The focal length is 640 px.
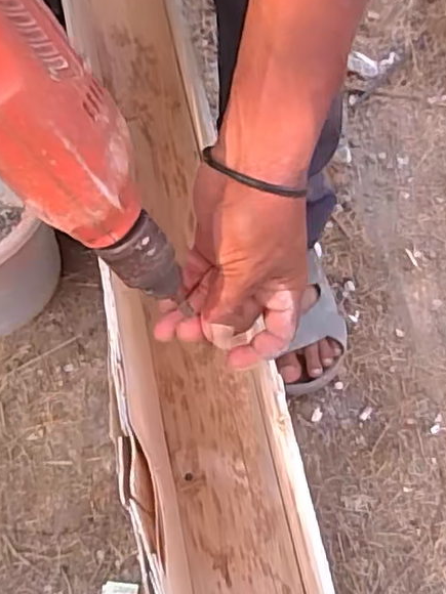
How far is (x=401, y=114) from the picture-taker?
1004mm

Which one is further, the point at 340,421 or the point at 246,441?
the point at 340,421

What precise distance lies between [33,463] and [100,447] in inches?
3.23

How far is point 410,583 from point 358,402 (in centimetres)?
21.1

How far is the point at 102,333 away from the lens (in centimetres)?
83.0

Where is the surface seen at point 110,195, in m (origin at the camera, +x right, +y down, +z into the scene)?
(-0.049, -0.044, 0.297)

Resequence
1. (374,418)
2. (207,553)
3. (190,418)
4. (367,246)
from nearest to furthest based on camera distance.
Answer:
(207,553)
(190,418)
(374,418)
(367,246)

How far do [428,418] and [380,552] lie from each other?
0.17 metres

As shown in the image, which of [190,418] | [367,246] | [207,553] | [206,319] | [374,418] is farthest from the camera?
[367,246]

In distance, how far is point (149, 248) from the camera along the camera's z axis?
1.068 ft

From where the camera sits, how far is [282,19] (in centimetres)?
33.3

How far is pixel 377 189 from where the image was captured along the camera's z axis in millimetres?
933

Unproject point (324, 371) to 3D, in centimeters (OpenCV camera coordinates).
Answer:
(12.0, 8.8, 74.4)

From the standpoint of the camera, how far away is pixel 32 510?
719 millimetres

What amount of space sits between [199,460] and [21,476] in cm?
23.9

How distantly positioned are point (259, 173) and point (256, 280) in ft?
0.20

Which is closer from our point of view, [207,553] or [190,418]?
[207,553]

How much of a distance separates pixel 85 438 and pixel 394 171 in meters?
0.57

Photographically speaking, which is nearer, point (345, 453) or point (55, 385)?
point (345, 453)

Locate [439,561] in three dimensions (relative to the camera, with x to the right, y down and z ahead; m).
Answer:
(0.232, 0.284, 0.645)

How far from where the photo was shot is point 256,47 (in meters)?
0.34

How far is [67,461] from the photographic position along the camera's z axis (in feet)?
2.44

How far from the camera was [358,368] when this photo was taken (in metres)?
0.77
